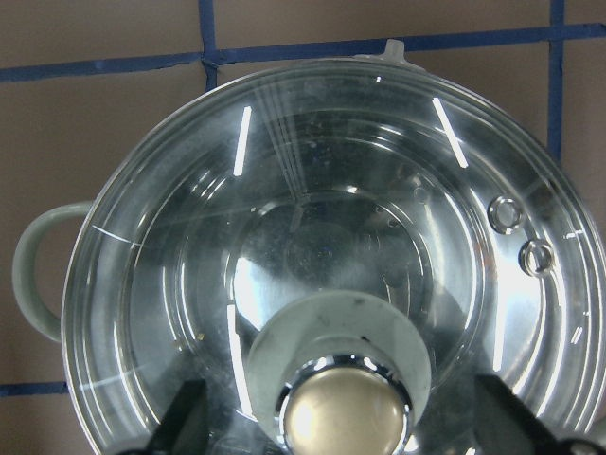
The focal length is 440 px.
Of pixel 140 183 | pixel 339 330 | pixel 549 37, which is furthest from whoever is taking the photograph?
pixel 549 37

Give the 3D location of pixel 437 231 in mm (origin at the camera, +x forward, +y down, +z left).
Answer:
(239, 2, -72)

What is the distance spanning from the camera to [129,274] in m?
0.204

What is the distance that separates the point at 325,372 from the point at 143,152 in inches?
4.62

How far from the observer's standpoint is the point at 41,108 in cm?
31.1

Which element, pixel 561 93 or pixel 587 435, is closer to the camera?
pixel 587 435

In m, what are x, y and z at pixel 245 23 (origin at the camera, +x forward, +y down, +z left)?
(0.302, -0.140, 0.041)

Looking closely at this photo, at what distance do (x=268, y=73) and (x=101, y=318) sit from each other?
131mm

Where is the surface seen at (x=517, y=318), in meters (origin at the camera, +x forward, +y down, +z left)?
(0.214, 0.044, -0.104)

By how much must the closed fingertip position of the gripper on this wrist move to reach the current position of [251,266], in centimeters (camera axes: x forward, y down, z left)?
(8.9, -3.5, 4.2)

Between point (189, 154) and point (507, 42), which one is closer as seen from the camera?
point (189, 154)

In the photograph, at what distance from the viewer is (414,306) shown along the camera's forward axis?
0.850 ft

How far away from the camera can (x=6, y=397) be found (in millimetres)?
346

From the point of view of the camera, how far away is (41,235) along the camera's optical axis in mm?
207

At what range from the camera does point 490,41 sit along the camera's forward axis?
0.301 m

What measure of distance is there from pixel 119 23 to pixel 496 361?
1.040ft

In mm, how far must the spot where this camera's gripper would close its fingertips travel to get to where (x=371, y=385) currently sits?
28

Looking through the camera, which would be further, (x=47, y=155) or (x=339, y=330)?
(x=47, y=155)

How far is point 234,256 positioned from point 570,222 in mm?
163

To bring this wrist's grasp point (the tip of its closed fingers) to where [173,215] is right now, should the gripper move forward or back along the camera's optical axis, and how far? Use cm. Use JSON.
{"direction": "forward", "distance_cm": 4.7}

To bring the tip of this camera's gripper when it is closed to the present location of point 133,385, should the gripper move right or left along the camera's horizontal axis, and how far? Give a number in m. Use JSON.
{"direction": "left", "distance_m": 0.092}

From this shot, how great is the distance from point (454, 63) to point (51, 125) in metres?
0.287

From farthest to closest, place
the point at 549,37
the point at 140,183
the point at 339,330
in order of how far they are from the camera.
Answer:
the point at 549,37
the point at 140,183
the point at 339,330

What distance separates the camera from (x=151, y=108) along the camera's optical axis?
31.1 centimetres

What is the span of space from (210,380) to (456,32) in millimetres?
273

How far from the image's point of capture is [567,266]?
0.193 meters

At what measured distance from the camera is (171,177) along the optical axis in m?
0.196
